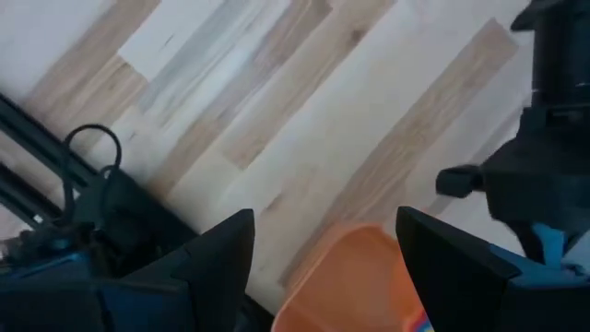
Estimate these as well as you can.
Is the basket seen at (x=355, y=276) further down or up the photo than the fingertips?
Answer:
Down.
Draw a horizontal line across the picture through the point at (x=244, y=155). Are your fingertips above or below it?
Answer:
Below.
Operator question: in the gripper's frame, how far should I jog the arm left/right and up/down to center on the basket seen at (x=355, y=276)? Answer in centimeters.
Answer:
5.3 cm right, 16.9 cm down.
